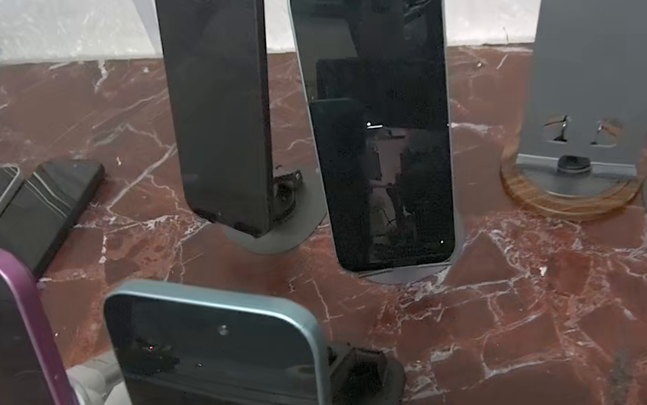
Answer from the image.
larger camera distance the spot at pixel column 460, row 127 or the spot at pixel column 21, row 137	The spot at pixel column 21, row 137.
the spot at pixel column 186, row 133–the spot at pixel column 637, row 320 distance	0.289 meters.
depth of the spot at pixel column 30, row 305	0.172 meters.
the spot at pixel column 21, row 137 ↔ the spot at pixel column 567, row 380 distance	0.550 meters.
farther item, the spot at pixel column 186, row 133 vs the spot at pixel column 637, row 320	The spot at pixel column 186, row 133.
